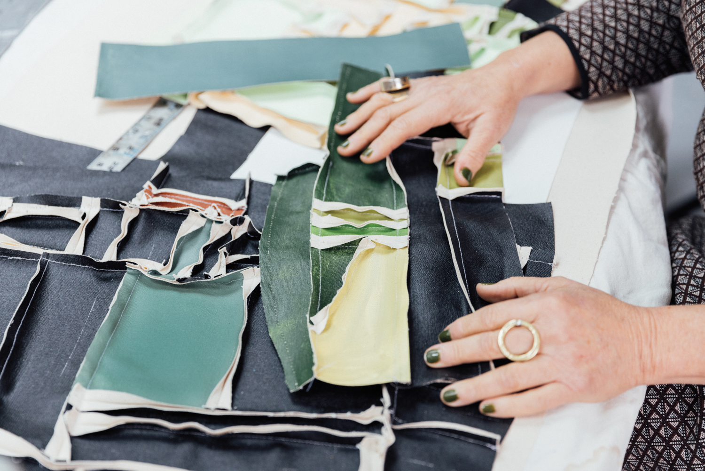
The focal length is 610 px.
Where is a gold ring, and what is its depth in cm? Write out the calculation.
Position in the image: (522, 355)
Edge pixels: (502, 327), (535, 355)
Span in the image = √((535 - 502)² + (355 - 327)²) = 43 px
Actual span ≈ 3.0 cm
Distance = focal length · actual span / span in the image = 610 · 3.0 / 43 = 42.6 cm
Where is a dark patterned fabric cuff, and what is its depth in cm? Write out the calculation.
Position in the image: (573, 51)
Edge pixels: (541, 25), (589, 97)
Span in the image = √((589 - 541)² + (97 - 25)²) = 87 px
Actual span ≈ 9.0 cm
Distance = focal length · actual span / span in the image = 610 · 9.0 / 87 = 63.1 cm
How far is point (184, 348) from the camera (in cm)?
43.7
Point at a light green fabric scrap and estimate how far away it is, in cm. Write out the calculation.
Position in the image: (167, 339)
Edge pixels: (75, 380), (243, 307)
Span in the image = √((243 - 75)² + (380 - 307)²) = 183 px
Actual span ≈ 13.2 cm
Distance = focal length · actual span / span in the image = 610 · 13.2 / 183 = 44.0 cm
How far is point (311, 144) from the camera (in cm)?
62.5
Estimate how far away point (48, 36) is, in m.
0.705
